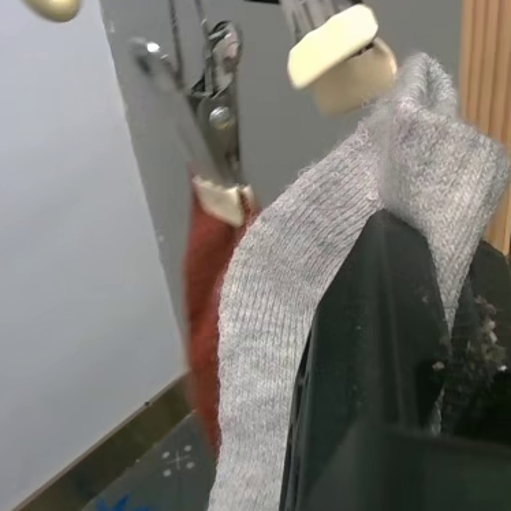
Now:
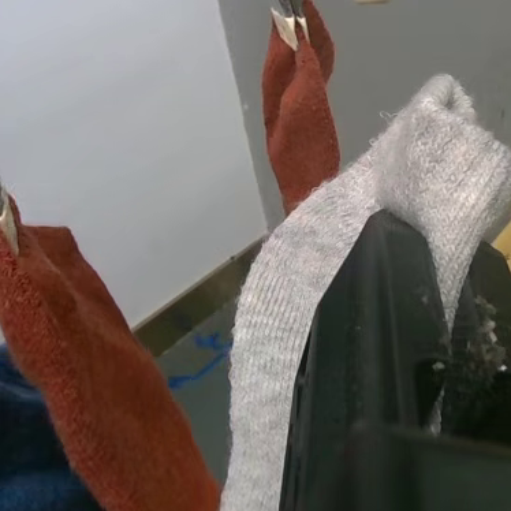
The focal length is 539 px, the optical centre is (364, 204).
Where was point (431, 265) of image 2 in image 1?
on the gripper
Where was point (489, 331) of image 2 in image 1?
on the gripper
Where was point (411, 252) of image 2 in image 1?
on the gripper
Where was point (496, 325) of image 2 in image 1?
on the gripper
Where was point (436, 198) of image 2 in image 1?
moved
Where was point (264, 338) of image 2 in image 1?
on the gripper
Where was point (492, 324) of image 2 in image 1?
on the gripper
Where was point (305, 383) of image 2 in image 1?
on the gripper
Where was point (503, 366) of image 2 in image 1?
on the gripper
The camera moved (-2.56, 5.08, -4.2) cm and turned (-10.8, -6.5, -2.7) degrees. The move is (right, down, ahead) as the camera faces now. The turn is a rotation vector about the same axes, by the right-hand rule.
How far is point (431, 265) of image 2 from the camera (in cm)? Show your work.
Match in image 1: it moves with the camera, so can't triangulate
Depth by eye: about 7.2 cm
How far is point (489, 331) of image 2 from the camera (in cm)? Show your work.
Match in image 1: it moves with the camera, so can't triangulate
Depth by eye: about 6.6 cm
